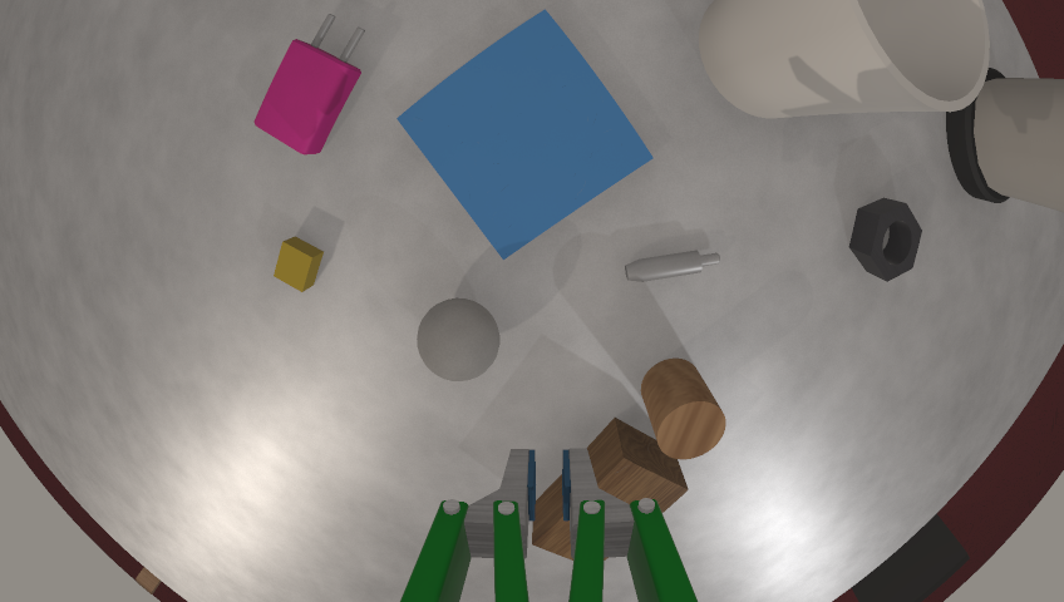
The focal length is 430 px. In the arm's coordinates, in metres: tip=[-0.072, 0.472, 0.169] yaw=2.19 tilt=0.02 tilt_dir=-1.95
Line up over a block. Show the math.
Block: pixel (619, 474)
Spot straight below the gripper: (549, 351)
Gap right in the image: about 0.036 m
Gap up in the image: about -0.054 m
Image right, in the arm's axes = (cos(yaw), sin(yaw)) = (cos(2.19), sin(2.19)) = (-0.580, 0.814)
Image up, in the arm's axes = (-sin(yaw), cos(yaw)) = (-0.814, -0.580)
Move = gap right * image right + gap up * image up = 0.036 * (-0.580, 0.814) + (-0.054) * (-0.814, -0.580) = (0.023, 0.061) m
Target = tip + move = (-0.072, 0.472) + (0.023, 0.061) = (-0.049, 0.533) m
Length of the move = sqrt(0.023^2 + 0.061^2) = 0.065 m
Lined up before the move (within 0.02 m)? 0.065 >= 0.02, so no
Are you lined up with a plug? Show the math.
Plug: pixel (669, 266)
Spot straight below the gripper: (549, 351)
Gap right in the image: about 0.056 m
Gap up in the image: about 0.048 m
Image right, in the arm's axes = (cos(yaw), sin(yaw)) = (cos(2.19), sin(2.19)) = (-0.580, 0.814)
Image up, in the arm's axes = (-sin(yaw), cos(yaw)) = (-0.814, -0.580)
Move = gap right * image right + gap up * image up = 0.056 * (-0.580, 0.814) + 0.048 * (-0.814, -0.580) = (-0.072, 0.018) m
Target = tip + move = (-0.072, 0.472) + (-0.072, 0.018) = (-0.144, 0.490) m
Length of the move = sqrt((-0.072)^2 + 0.018^2) = 0.074 m
Lined up (within 0.02 m)? 0.074 >= 0.02, so no
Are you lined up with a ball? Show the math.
Ball: pixel (458, 340)
Spot straight below the gripper: (549, 351)
Gap right in the image: about -0.038 m
Gap up in the image: about 0.024 m
Image right, in the arm's axes = (cos(yaw), sin(yaw)) = (cos(2.19), sin(2.19)) = (-0.580, 0.814)
Image up, in the arm's axes = (-sin(yaw), cos(yaw)) = (-0.814, -0.580)
Move = gap right * image right + gap up * image up = -0.038 * (-0.580, 0.814) + 0.024 * (-0.814, -0.580) = (0.003, -0.045) m
Target = tip + move = (-0.072, 0.472) + (0.003, -0.045) = (-0.069, 0.427) m
Length of the move = sqrt(0.003^2 + (-0.045)^2) = 0.045 m
Lined up (within 0.02 m)? 0.045 >= 0.02, so no
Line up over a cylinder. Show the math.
Cylinder: pixel (681, 409)
Spot straight below the gripper: (549, 351)
Gap right in the image: about 0.060 m
Gap up in the image: about -0.009 m
Image right, in the arm's axes = (cos(yaw), sin(yaw)) = (cos(2.19), sin(2.19)) = (-0.580, 0.814)
Image up, in the arm's axes = (-sin(yaw), cos(yaw)) = (-0.814, -0.580)
Move = gap right * image right + gap up * image up = 0.060 * (-0.580, 0.814) + (-0.009) * (-0.814, -0.580) = (-0.027, 0.054) m
Target = tip + move = (-0.072, 0.472) + (-0.027, 0.054) = (-0.099, 0.526) m
Length of the move = sqrt((-0.027)^2 + 0.054^2) = 0.060 m
Lined up before the move (within 0.02 m)? 0.060 >= 0.02, so no
